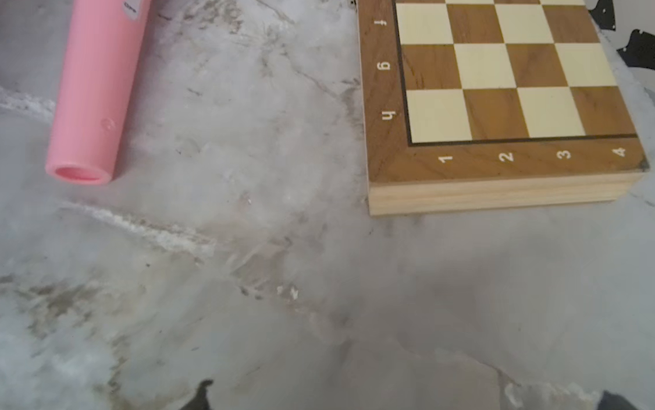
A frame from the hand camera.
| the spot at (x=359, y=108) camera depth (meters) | 0.203 |
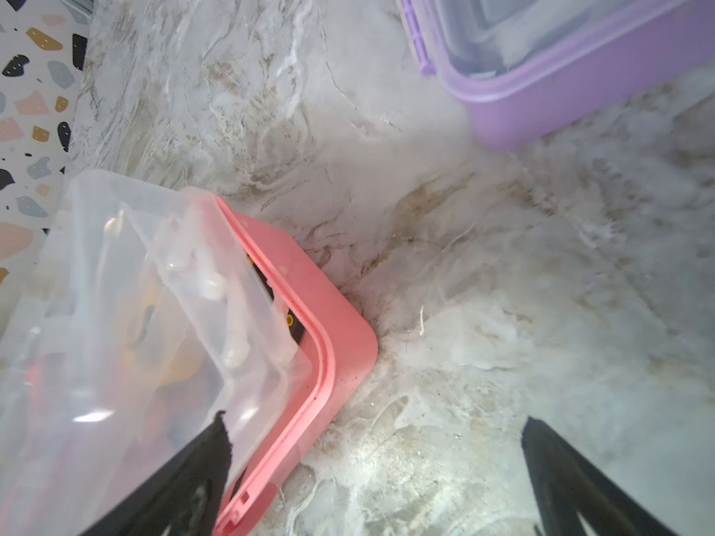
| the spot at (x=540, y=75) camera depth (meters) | 0.113 |
